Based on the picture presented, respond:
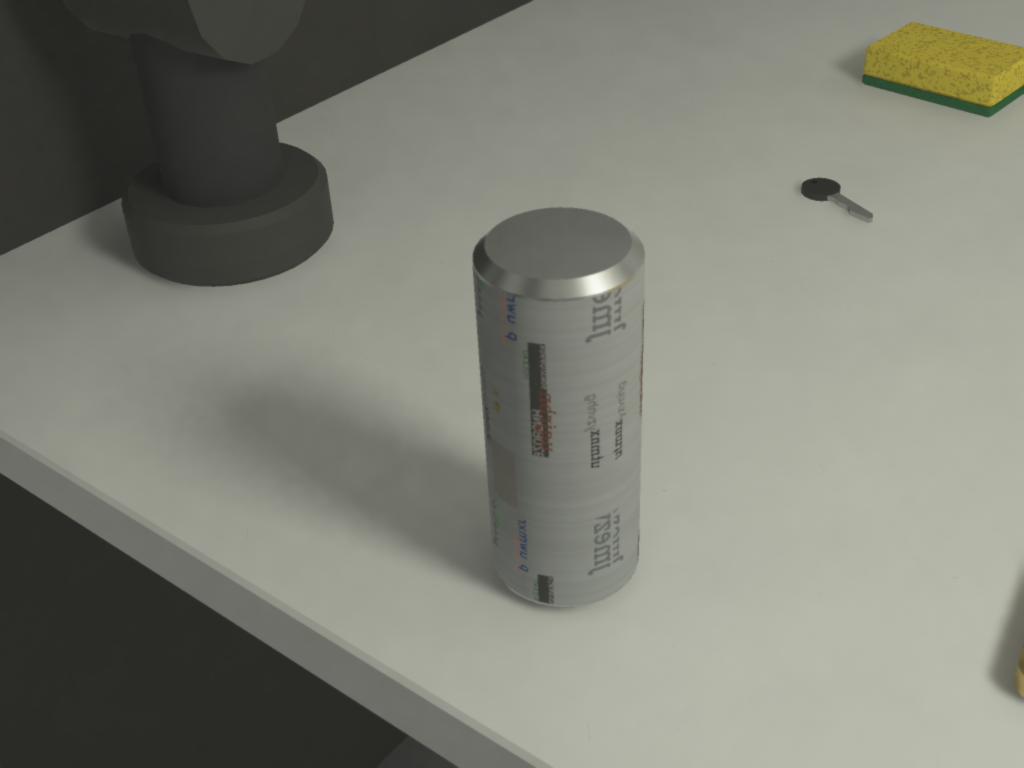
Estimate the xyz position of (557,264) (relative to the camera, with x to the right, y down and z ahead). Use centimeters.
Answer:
(1.3, -3.5, 37.4)

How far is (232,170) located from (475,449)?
0.678 ft

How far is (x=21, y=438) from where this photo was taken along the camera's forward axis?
539 millimetres

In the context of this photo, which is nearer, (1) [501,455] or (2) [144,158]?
(1) [501,455]

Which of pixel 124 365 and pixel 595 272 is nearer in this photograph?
pixel 595 272

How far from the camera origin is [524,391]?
38.9 cm

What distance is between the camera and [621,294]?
37.3 cm

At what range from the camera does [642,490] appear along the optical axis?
494mm

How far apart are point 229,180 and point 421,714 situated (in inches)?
12.21

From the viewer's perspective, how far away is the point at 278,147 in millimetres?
645

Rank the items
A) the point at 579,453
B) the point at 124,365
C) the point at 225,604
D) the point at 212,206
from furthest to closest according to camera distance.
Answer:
the point at 212,206 > the point at 124,365 > the point at 225,604 > the point at 579,453

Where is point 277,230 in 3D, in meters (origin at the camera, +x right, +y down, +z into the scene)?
(-0.116, -0.076, 0.625)

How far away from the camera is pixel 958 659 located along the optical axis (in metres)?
0.42

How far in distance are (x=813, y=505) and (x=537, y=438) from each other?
140 millimetres

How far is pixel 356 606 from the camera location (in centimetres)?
44.9

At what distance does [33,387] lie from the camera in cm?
57.0

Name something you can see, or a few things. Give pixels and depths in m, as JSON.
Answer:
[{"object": "sponge", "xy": [946, 68], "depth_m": 0.761}, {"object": "key", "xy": [833, 194], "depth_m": 0.680}]

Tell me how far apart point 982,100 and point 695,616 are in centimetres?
45.8
